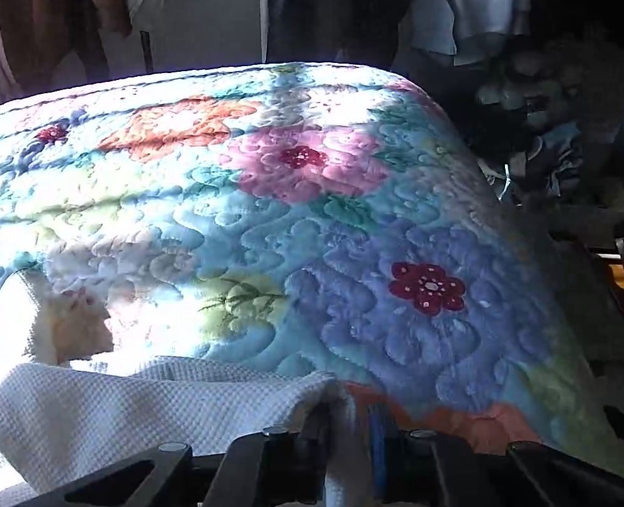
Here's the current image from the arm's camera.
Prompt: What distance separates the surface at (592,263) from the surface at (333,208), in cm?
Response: 115.6

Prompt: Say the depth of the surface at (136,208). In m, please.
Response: 0.369

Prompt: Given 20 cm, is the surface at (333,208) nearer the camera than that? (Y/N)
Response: N

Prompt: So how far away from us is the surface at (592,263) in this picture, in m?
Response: 1.195

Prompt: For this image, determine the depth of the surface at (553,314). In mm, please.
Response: 281

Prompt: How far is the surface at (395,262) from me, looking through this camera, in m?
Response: 0.297

